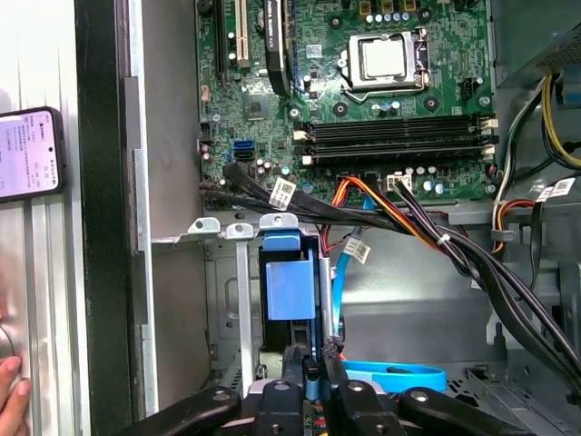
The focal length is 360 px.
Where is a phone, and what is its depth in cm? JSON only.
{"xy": [27, 154], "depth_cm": 32.6}
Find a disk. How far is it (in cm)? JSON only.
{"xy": [290, 289], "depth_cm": 16.2}
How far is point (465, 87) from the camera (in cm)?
28.7
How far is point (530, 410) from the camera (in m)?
0.246
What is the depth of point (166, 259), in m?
0.233
